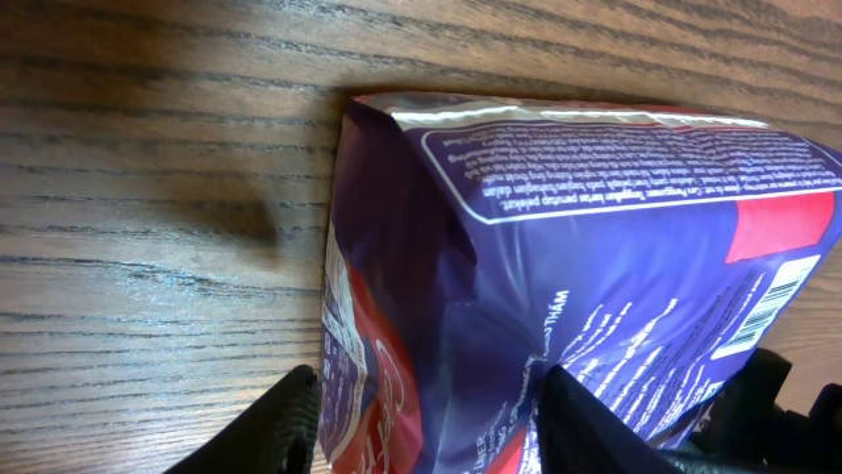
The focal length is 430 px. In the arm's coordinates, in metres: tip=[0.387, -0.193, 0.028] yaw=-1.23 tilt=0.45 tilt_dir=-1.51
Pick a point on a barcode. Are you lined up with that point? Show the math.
Barcode: at (776, 298)
Spot straight below the gripper: (364, 289)
Gap right in the picture ≈ 0.092 m
Gap up in the picture ≈ 0.010 m, after correcting for the viewing angle (in raw pixels, the point is below the landing spot)
Picture right, in the arm's axes = (cos(yaw), sin(yaw)) = (cos(-1.23), sin(-1.23)) = (0.334, -0.942)
Picture up, in the arm's axes = (-sin(yaw), cos(yaw)) = (0.942, 0.334)
Move = gap right × picture right + gap up × picture up = 0.092 × (0.334, -0.942) + 0.010 × (0.942, 0.334) = (0.040, -0.083) m
Goal = tip + move = (0.387, -0.193) + (0.040, -0.083) = (0.427, -0.276) m
Distance to move = √(0.040² + (-0.083)²) = 0.092 m
Lined up (within 0.02 m)? 0.092 ≥ 0.02, so no
